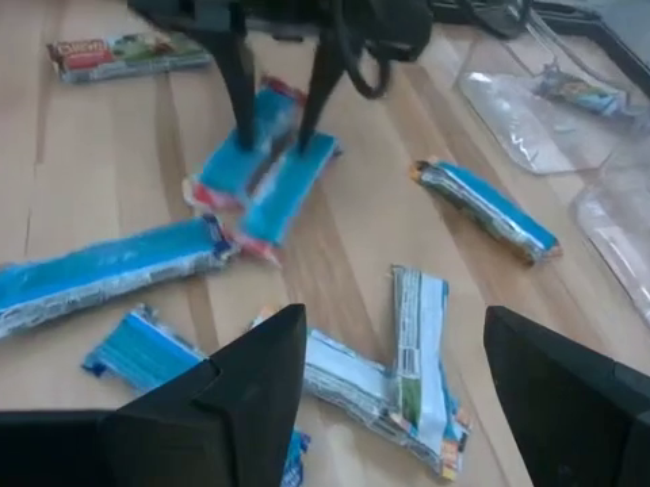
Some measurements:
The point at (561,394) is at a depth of 7.0 cm.
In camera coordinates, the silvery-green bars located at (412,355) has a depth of 23.2 cm.
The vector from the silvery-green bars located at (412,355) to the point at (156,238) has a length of 15.4 cm.
